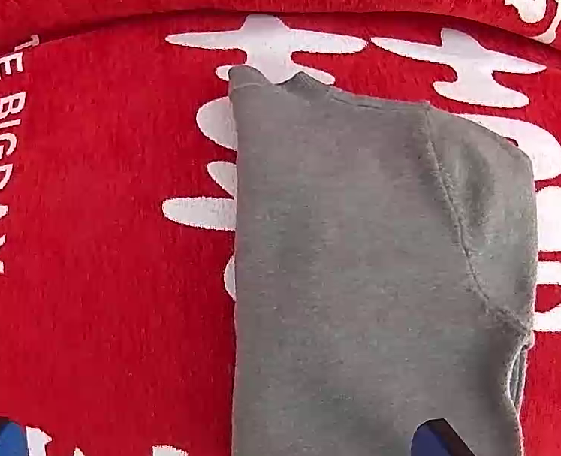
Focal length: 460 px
Find the depth of the spot at (324,62).
Answer:
roughly 48.8 cm
Which sits further from the lens, the spot at (147,270) or the spot at (343,312)?
Answer:
the spot at (147,270)
depth check: the spot at (478,63) beyond the spot at (26,194)? (Y/N)
Answer:
Y
I'm wondering how far the spot at (324,62) is from the spot at (136,289).
Answer:
roughly 31.1 cm
Depth to the spot at (495,225), please.
Answer:
roughly 36.6 cm
How far from the camera would you say the spot at (136,289) is?
Answer:
roughly 39.9 cm
I'm wondering how far the spot at (147,270) is from the spot at (343,312).
Answer:
roughly 18.0 cm
